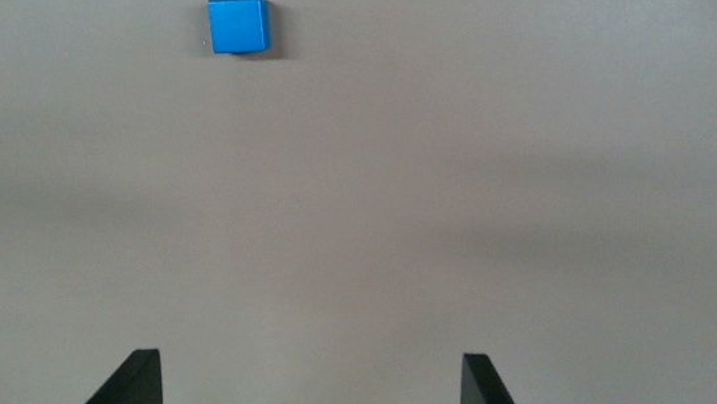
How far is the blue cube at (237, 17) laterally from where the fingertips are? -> Should be 3.7 in to the left.
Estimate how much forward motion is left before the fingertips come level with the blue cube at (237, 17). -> About 13.4 in, forward only.
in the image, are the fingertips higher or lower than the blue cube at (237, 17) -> The fingertips are lower in the image.
